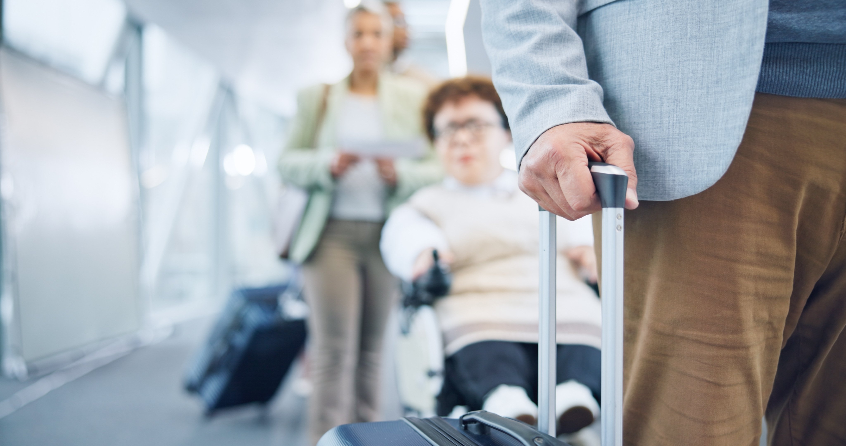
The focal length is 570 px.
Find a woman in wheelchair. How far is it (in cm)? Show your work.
Location: (495, 270)
Edge pixels: (439, 87), (561, 432)
Apparent size = √((561 − 439)² + (432 − 87)²) = 366 px
Actual size ≈ 77.7 cm
Distance from the camera = focal length × actual size / apparent size = 570 × 77.7 / 366 = 121.0 cm
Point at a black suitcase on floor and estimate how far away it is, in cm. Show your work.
Location: (249, 348)
Edge pixels: (206, 414), (296, 285)
Apparent size = √((296 − 206)² + (414 − 285)²) = 157 px
Actual size ≈ 48.9 cm
Distance from the camera = focal length × actual size / apparent size = 570 × 48.9 / 157 = 177.5 cm
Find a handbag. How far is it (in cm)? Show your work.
Location: (294, 197)
Edge pixels: (279, 256), (328, 84)
Apparent size = √((328 − 279)² + (256 − 84)²) = 179 px
Actual size ≈ 46.7 cm
Distance from the camera = focal length × actual size / apparent size = 570 × 46.7 / 179 = 148.7 cm
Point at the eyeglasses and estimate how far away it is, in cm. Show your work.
Location: (466, 125)
Edge pixels: (435, 133), (495, 124)
Apparent size = √((495 − 435)² + (133 − 124)²) = 61 px
Actual size ≈ 14.5 cm
Distance from the camera = focal length × actual size / apparent size = 570 × 14.5 / 61 = 135.5 cm
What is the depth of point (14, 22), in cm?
208.1
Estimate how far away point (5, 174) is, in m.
1.974
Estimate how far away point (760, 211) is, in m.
0.637
